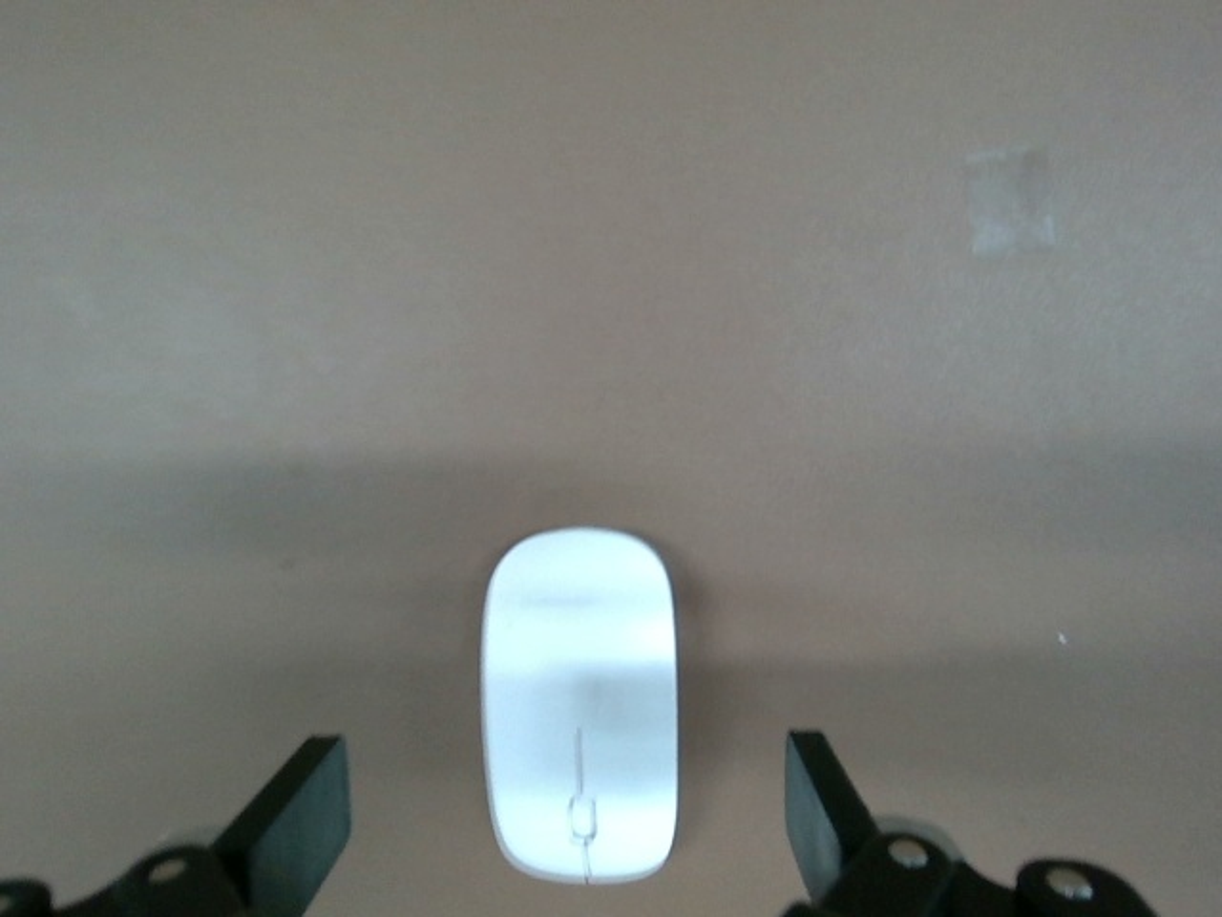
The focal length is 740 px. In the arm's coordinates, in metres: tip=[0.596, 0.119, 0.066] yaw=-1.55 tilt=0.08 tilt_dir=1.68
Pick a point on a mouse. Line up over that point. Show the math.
Mouse: pixel (579, 667)
Where the gripper would land: (601, 648)
Gap right in the picture ≈ -0.006 m
Gap up in the picture ≈ -0.006 m
Picture right, in the arm's axes = (cos(yaw), sin(yaw)) = (cos(-1.55), sin(-1.55)) = (0.021, -1.000)
Picture up, in the arm's axes = (-sin(yaw), cos(yaw)) = (1.000, 0.021)
Move = gap right · picture right + gap up · picture up = -0.006 · (0.021, -1.000) + (-0.006) · (1.000, 0.021) = (-0.006, 0.006) m
Target = tip + move = (0.596, 0.119) + (-0.006, 0.006) = (0.590, 0.125) m
Length of the move = √((-0.006)² + 0.006²) = 0.008 m
Already lined up (within 0.02 m)? 0.008 < 0.02, so yes
